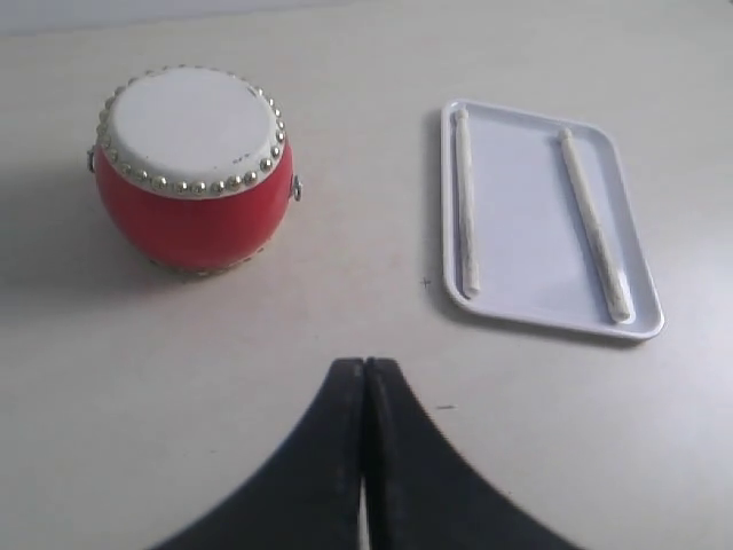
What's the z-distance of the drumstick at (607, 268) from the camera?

50.5 centimetres

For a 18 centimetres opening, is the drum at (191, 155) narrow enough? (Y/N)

Y

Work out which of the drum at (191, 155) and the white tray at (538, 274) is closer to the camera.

the drum

